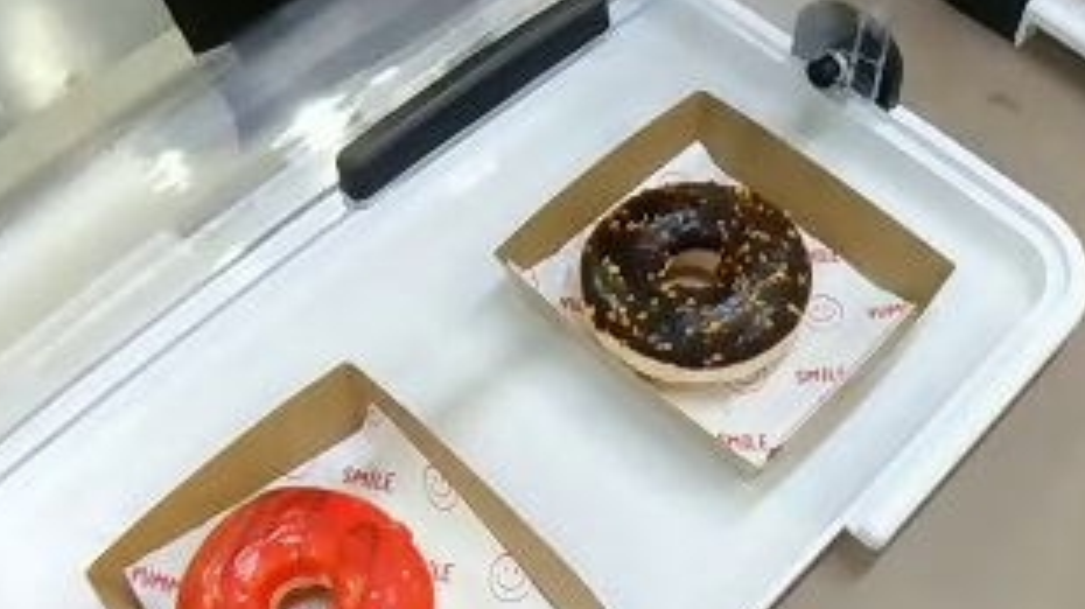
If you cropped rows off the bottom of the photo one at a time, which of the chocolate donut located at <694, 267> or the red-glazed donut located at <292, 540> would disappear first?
the red-glazed donut
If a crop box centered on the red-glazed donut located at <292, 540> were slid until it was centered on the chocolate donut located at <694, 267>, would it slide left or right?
right
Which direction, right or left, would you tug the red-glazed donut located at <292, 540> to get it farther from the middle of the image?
left
